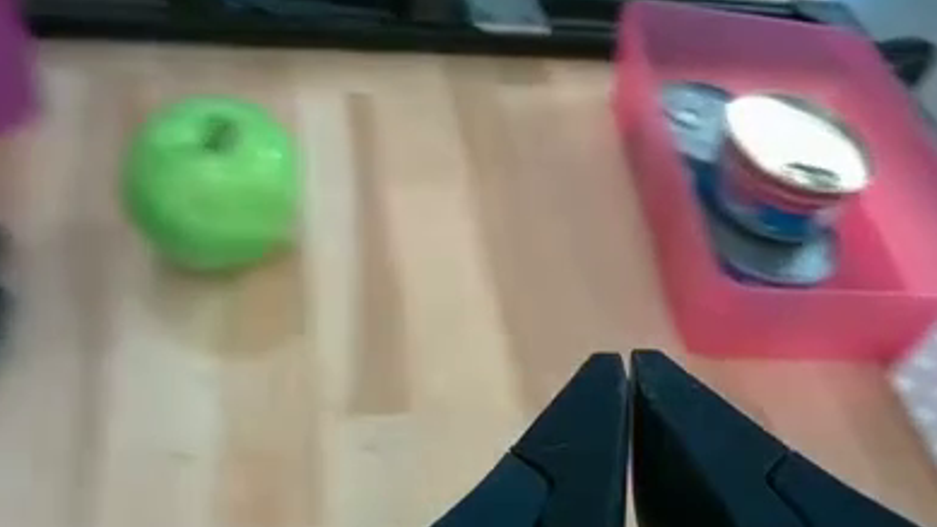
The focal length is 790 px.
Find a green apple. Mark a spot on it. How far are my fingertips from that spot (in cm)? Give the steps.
Where the fingertips would meet: pixel (642, 393), depth: about 10.9 cm
Green apple: pixel (210, 169), depth: about 34.4 cm
Forward = object depth - fingertip depth = 34.4 - 10.9 = 23.5 cm
Right of the fingertips: about -16.7 cm
Down from the fingertips: about -5.8 cm
Distance = sqrt(forward^2 + right^2 + down^2) = sqrt(23.5^2 + (-16.7)^2 + (-5.8)^2) = 29.4 cm
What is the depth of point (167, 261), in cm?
38.5
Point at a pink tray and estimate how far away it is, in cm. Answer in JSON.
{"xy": [921, 239], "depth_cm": 49.3}
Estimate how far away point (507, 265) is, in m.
0.432
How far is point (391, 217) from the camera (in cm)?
43.8
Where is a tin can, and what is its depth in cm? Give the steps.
Location: (793, 162)
Edge pixels: (718, 158), (868, 181)
Apparent span = sqrt((868 - 718)^2 + (181 - 158)^2) = 152 px
True span: about 8.2 cm
Depth = focal length * true span / apparent span = 790 * 8.2 / 152 = 42.6 cm
